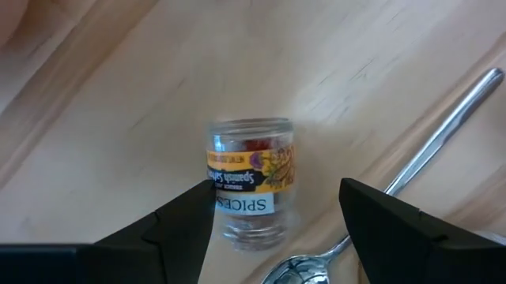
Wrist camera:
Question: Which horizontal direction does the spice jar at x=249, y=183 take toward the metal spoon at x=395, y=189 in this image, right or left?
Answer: right

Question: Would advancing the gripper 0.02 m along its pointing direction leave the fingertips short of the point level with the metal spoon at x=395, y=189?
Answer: yes

